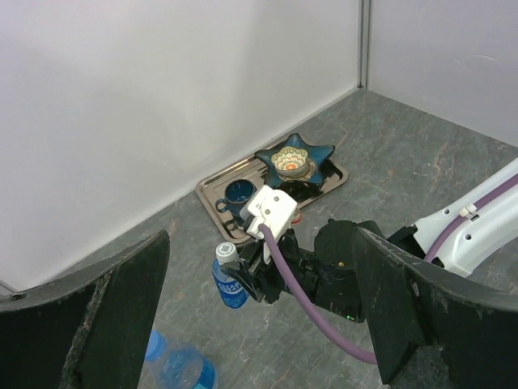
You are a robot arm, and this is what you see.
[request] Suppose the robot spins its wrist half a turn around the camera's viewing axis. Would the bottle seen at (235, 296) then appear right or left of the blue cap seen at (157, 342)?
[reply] left
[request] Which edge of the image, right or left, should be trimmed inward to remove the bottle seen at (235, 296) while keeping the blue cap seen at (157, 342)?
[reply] right
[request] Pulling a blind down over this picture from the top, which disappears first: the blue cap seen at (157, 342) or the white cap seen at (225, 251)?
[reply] the white cap
